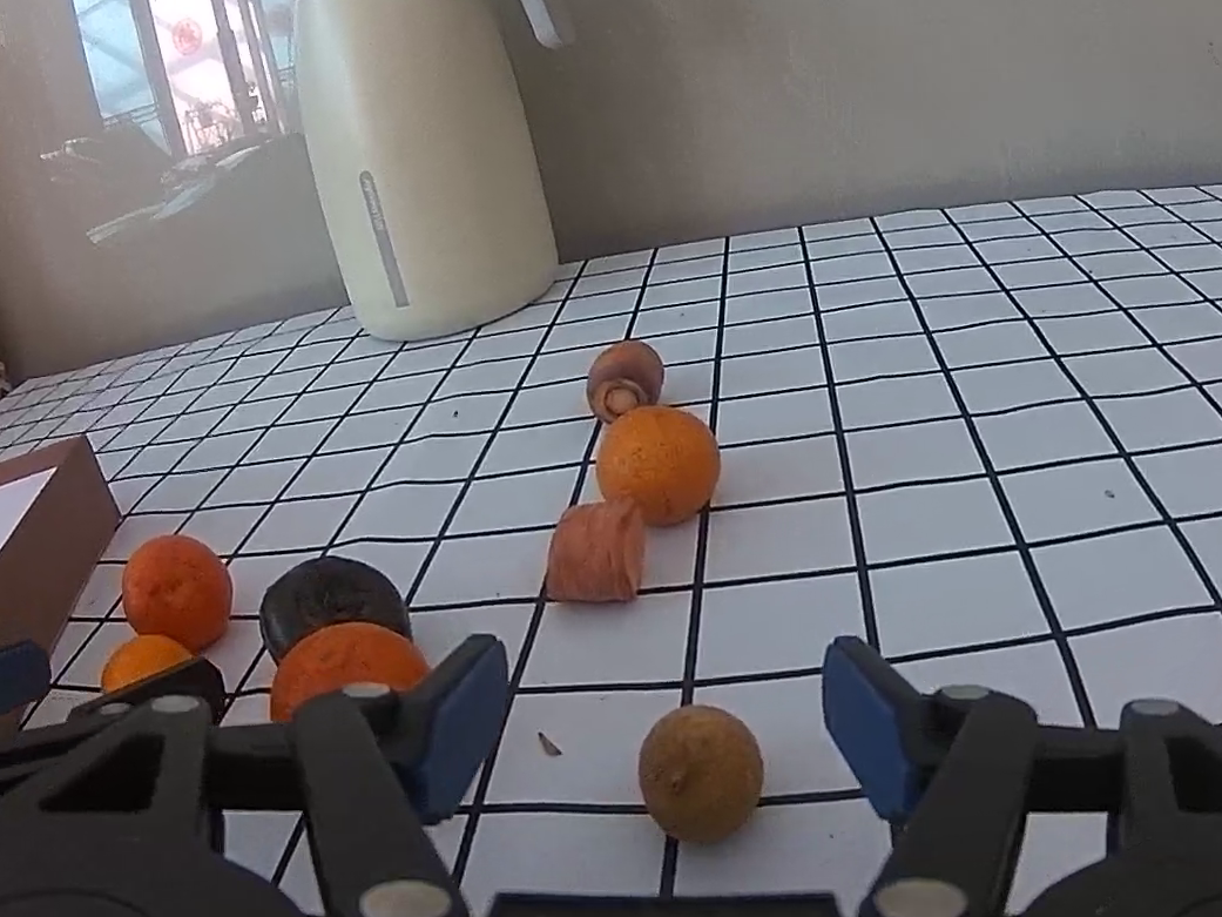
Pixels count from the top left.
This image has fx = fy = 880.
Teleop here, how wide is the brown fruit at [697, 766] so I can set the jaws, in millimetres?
25 mm
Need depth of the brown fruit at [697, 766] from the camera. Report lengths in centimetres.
16.4 cm
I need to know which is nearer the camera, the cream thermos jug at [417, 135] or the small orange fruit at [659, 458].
the small orange fruit
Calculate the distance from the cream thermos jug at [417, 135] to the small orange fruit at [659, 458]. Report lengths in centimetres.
27.9 cm
